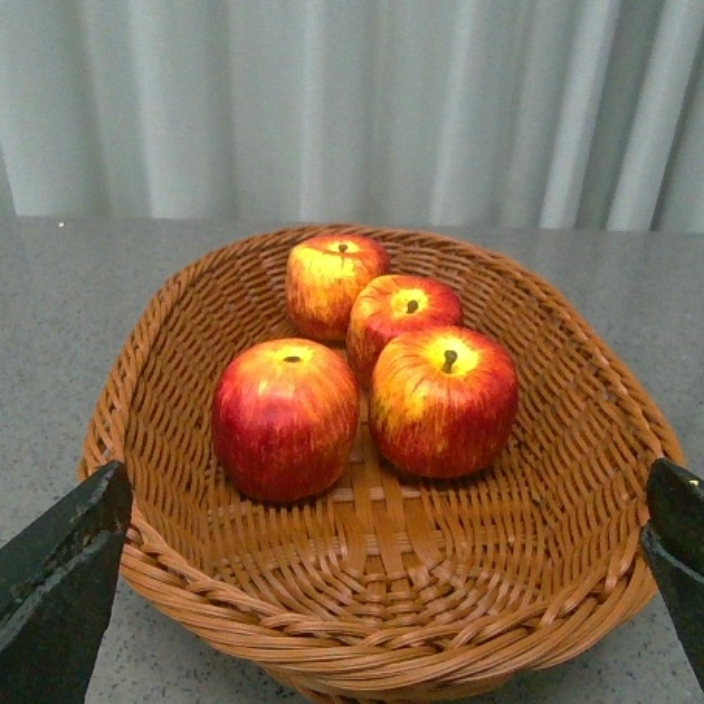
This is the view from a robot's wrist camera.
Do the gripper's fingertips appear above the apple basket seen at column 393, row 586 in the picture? yes
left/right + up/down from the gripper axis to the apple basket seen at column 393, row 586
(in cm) right 2cm and down 14cm
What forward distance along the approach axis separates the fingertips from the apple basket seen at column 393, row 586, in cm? 9cm
